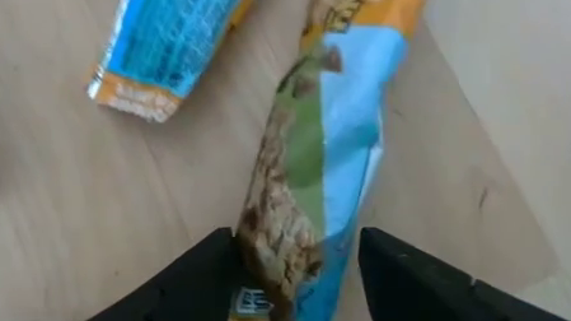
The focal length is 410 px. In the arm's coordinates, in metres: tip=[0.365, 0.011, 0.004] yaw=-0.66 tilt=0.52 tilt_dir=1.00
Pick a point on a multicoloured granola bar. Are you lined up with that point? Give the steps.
Multicoloured granola bar: pixel (326, 144)
Going straight down, the gripper lands at: (297, 243)
Error right in the picture ~ 0.006 m
Error up in the picture ~ 0.022 m
Picture right, in the arm's axes = (cos(yaw), sin(yaw)) = (cos(-0.66), sin(-0.66)) = (0.790, -0.613)
Picture up, in the arm's axes = (-sin(yaw), cos(yaw)) = (0.613, 0.790)
Move = error right * picture right + error up * picture up = 0.006 * (0.790, -0.613) + 0.022 * (0.613, 0.790) = (0.018, 0.014) m
Target = tip + move = (0.365, 0.011) + (0.018, 0.014) = (0.383, 0.025) m
Distance to move = sqrt(0.018**2 + 0.014**2) = 0.023 m
Lined up (within 0.02 m)? 0.023 >= 0.02, so no
